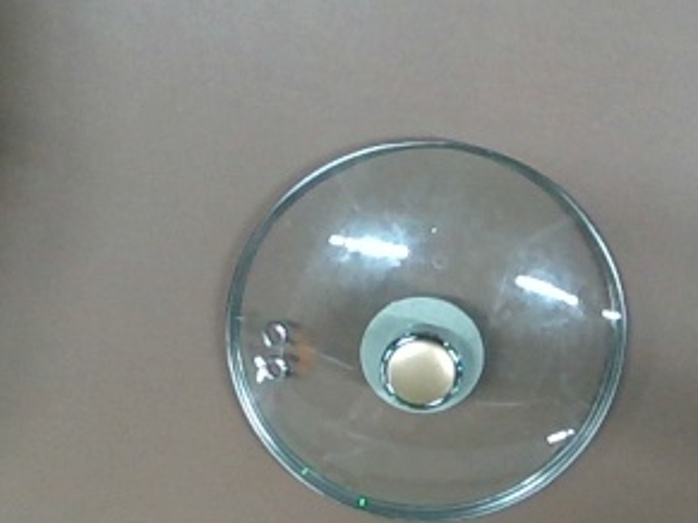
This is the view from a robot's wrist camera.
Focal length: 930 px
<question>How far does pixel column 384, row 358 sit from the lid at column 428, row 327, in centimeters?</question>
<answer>3.0 cm.</answer>
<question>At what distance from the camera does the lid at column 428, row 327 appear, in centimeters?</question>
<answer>52.2 cm.</answer>
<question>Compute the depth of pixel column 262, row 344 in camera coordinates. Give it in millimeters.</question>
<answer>574 mm.</answer>
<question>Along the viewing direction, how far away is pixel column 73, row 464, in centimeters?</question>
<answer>60.6 cm.</answer>
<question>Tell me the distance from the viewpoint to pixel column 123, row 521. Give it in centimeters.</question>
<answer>61.2 cm.</answer>
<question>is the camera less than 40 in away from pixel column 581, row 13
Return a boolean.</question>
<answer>True</answer>
